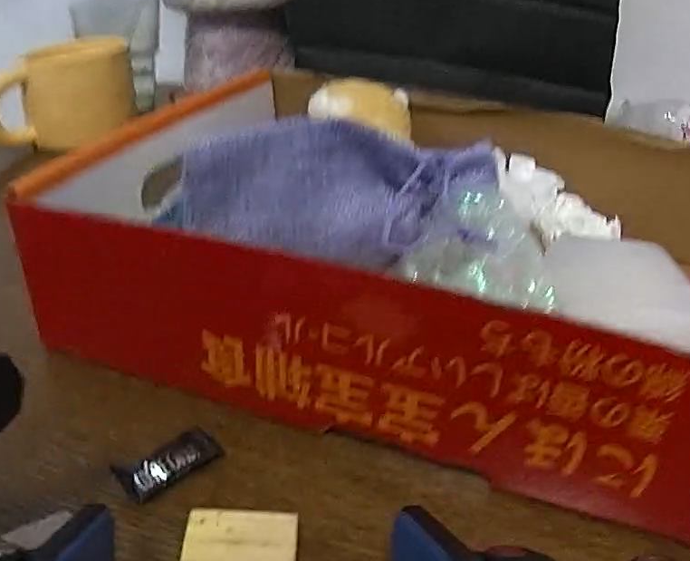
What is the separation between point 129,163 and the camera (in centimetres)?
29.5

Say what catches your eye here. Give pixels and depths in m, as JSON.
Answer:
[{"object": "dark candy wrapper", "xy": [166, 462], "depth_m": 0.206}, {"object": "red cardboard box", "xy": [445, 376], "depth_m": 0.191}, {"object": "pale yellow block", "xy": [239, 548], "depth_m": 0.169}, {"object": "purple knitted cloth", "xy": [308, 189], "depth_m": 0.226}]

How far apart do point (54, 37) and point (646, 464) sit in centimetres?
81.6

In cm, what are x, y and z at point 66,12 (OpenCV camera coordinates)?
(-32.9, -34.1, 73.5)

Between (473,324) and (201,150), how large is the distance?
0.09 m

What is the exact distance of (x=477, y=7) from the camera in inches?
18.67

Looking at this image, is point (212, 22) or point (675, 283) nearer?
point (675, 283)

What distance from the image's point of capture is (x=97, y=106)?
1.609 feet

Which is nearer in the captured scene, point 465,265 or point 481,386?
point 481,386

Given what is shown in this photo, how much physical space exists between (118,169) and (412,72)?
293 millimetres

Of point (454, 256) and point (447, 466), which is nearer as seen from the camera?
point (447, 466)

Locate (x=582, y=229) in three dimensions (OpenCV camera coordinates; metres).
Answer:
(0.123, -0.028, 0.332)

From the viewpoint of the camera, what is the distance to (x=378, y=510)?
199 mm

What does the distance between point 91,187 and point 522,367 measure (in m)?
0.19

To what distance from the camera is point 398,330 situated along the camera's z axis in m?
0.19

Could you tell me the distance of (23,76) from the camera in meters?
0.47

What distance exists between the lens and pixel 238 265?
7.86 inches

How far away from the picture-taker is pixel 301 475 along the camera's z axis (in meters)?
0.21
